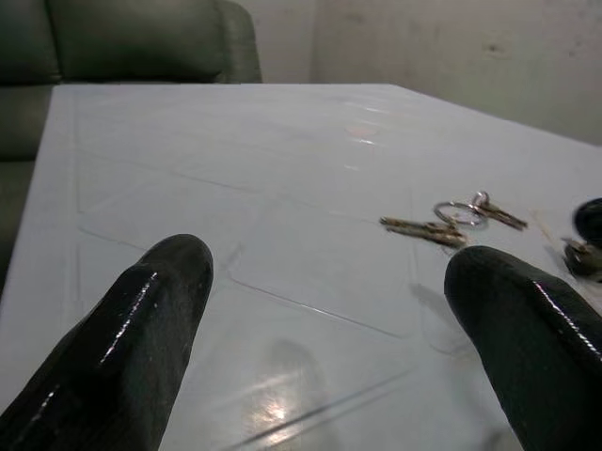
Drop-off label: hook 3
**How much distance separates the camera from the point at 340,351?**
Roughly 17.1 cm.

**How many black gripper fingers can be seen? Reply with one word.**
Two

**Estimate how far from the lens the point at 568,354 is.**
Estimated at 6.2 cm.

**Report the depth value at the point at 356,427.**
It's about 13.8 cm away.

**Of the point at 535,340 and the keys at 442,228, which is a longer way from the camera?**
It's the keys at 442,228.

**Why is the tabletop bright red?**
It isn't red; it's white.

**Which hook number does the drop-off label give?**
Hook 3

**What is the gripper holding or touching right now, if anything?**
The gripper isn't holding anything; its fingers are open and empty.

